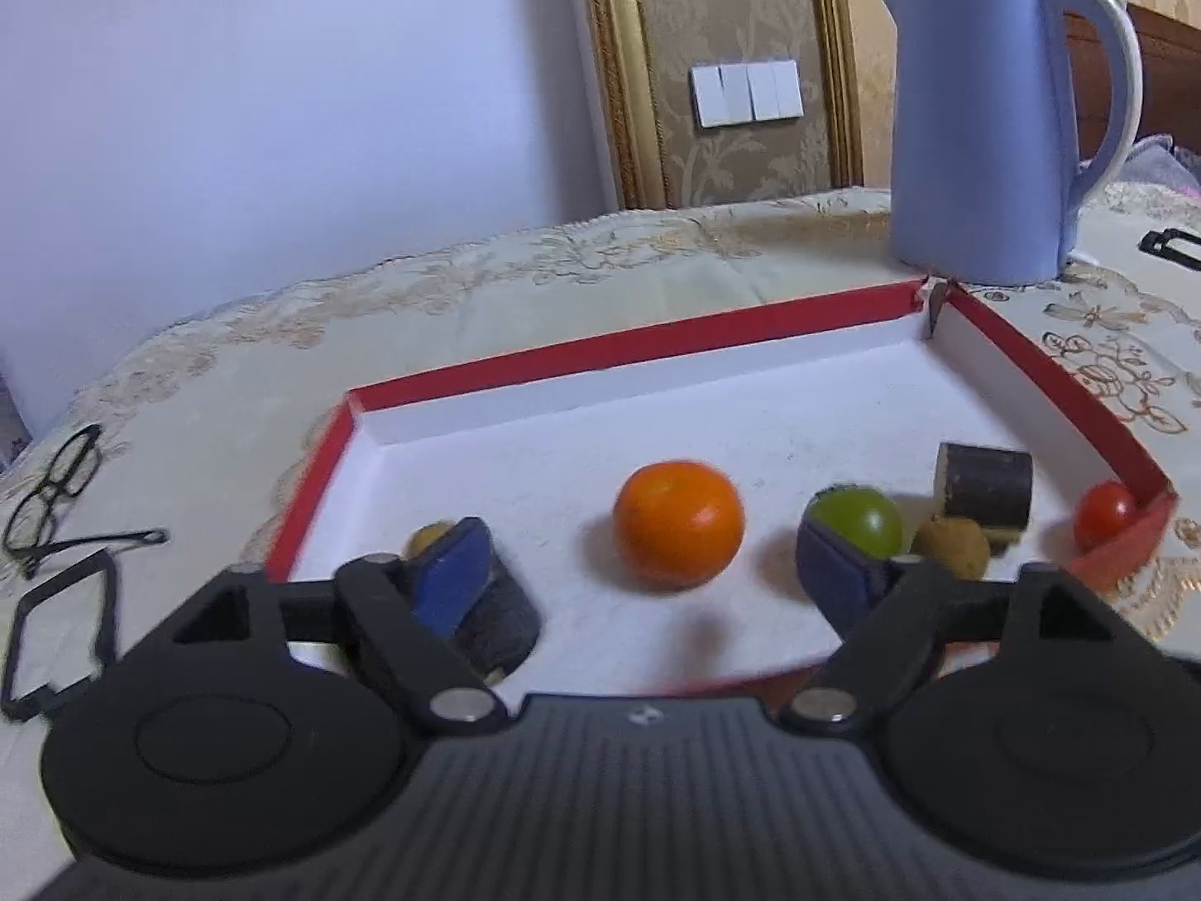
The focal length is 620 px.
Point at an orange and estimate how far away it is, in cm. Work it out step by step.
Pixel: (679, 522)
Opposite edges: (613, 524), (745, 524)
Apparent span = 745 - 613 = 132 px
Physical span: about 4.3 cm
Depth = focal length * physical span / apparent span = 620 * 4.3 / 132 = 20.2 cm
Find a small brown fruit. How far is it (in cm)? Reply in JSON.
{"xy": [952, 547], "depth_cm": 16.5}
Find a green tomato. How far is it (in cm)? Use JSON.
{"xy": [857, 518], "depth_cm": 17.7}
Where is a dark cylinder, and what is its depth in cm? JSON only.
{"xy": [985, 485], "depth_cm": 17.6}
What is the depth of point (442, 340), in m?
0.407
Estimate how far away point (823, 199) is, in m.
0.596
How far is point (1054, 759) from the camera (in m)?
0.043
